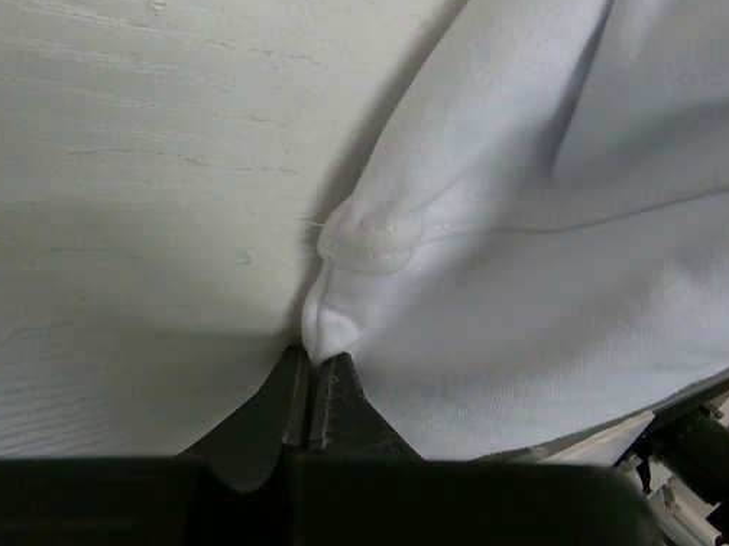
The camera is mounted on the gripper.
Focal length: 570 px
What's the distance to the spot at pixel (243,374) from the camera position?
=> around 14.1 centimeters
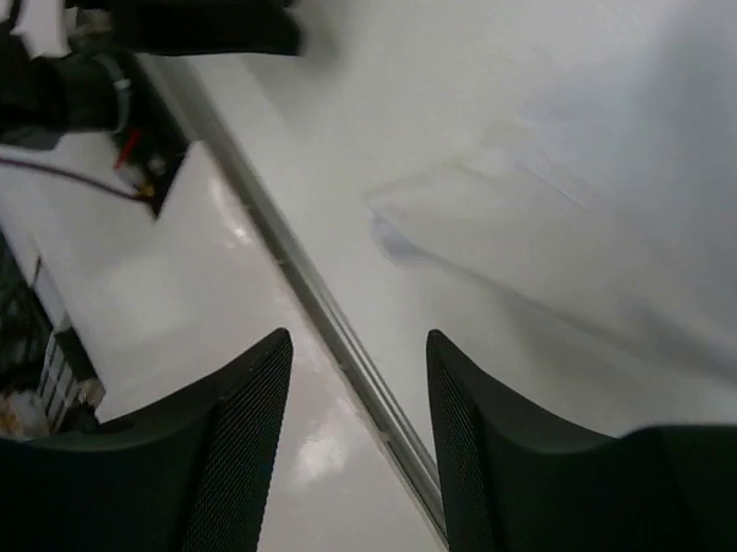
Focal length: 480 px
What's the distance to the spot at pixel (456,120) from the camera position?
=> around 24.0 centimeters
